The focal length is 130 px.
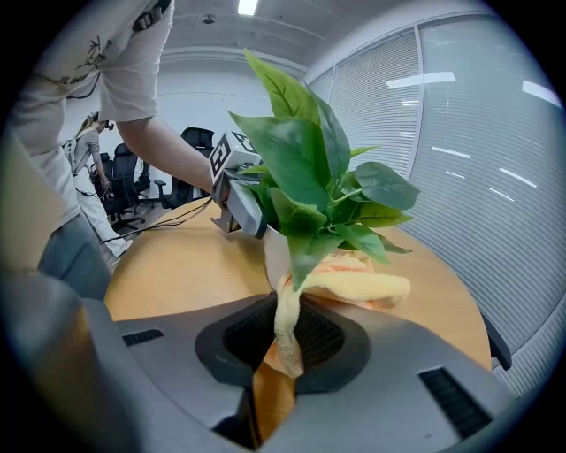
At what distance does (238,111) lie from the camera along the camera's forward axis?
193.1 cm

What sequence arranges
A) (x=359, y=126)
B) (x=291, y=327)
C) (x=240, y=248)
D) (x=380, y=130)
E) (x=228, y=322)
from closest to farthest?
(x=228, y=322) < (x=291, y=327) < (x=240, y=248) < (x=380, y=130) < (x=359, y=126)

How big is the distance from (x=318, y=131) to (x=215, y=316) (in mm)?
151

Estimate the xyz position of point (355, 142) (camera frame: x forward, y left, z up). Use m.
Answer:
(0.987, -0.619, 0.737)

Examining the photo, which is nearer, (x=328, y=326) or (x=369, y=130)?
(x=328, y=326)

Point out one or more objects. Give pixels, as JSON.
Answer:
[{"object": "yellow cloth", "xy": [354, 286]}]

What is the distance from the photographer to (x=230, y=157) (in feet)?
0.538

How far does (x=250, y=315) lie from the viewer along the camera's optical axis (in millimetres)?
70

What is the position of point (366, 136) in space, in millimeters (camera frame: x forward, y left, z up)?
(880, -664, 730)

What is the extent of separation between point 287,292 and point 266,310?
2.2 centimetres

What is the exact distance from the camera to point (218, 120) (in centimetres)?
192.0

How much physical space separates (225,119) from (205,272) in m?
2.843

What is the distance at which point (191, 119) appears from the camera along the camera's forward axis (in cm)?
177.4

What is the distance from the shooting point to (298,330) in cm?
9.0

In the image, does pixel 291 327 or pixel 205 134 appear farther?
pixel 205 134

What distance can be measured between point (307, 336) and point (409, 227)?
3.021 ft

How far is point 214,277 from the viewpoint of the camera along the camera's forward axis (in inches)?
7.21

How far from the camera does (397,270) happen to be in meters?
0.256
